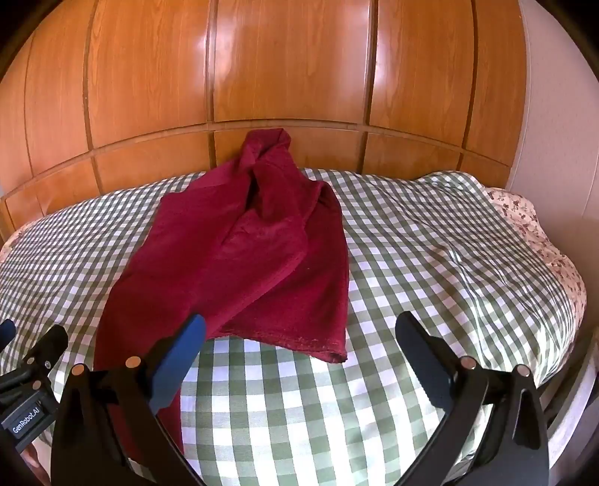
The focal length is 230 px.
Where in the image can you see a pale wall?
(555,113)

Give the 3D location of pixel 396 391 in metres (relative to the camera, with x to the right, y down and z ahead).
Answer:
(0.088, 0.125, 0.165)

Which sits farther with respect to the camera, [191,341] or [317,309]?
[317,309]

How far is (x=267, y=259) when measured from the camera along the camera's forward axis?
244 millimetres

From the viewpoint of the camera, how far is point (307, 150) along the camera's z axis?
559mm

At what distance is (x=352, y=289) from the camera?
0.264 meters

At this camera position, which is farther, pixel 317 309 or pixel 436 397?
pixel 317 309

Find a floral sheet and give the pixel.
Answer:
(525, 221)

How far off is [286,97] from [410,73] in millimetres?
355

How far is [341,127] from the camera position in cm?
52.8

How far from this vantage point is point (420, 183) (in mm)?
561

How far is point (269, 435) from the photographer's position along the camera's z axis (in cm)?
13.4

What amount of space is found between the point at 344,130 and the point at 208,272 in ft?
1.652

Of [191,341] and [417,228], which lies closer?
[191,341]

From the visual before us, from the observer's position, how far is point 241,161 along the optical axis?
444 millimetres

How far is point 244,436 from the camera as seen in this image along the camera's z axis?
131 mm

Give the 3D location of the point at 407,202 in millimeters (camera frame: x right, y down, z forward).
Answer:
(247, -113, 478)

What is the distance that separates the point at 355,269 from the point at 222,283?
16.6 cm

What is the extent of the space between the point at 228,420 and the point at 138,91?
67.6 cm
